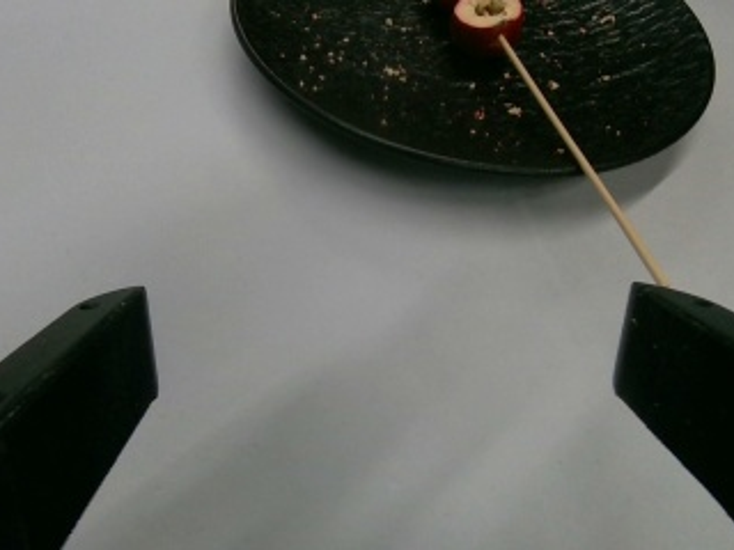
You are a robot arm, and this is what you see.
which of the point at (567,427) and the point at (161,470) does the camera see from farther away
The point at (567,427), it's more distant.
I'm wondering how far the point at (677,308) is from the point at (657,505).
I get 8.3 centimetres.
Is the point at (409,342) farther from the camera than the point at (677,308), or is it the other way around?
Looks like the point at (409,342).
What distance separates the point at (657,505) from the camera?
About 13.7 centimetres from the camera.
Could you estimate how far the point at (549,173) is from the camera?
Around 16.8 centimetres.
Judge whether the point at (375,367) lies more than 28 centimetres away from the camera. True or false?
False
